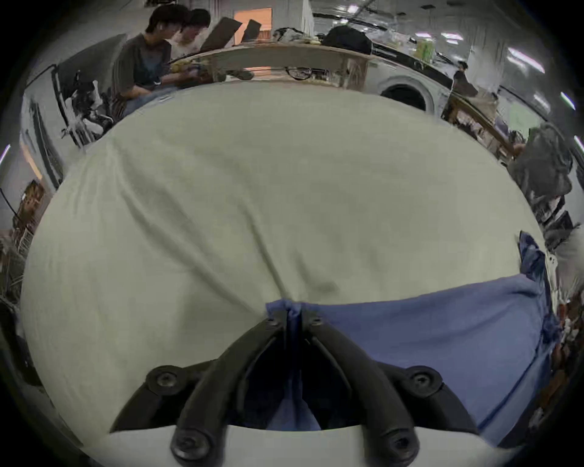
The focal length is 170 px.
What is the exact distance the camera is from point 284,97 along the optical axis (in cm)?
32.1

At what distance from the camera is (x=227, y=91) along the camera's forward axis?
0.37 metres

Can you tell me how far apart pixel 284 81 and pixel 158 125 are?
0.46m

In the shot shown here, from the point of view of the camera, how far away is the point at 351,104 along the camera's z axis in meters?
0.34

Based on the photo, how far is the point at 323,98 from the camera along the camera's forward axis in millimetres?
334

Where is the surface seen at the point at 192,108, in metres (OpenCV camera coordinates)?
(-0.231, -0.291, 0.288)

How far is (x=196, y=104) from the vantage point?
1.001 feet

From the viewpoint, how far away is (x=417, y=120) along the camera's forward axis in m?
0.36

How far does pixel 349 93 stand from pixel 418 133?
0.28m

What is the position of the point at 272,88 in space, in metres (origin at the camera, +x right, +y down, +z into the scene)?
(-0.056, -0.415, 0.377)

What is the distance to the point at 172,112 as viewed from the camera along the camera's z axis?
28.9 centimetres

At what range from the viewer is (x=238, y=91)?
0.36m

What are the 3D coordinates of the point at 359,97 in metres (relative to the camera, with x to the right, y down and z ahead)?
(0.208, -0.427, 0.404)

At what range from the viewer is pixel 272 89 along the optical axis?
1.194 ft
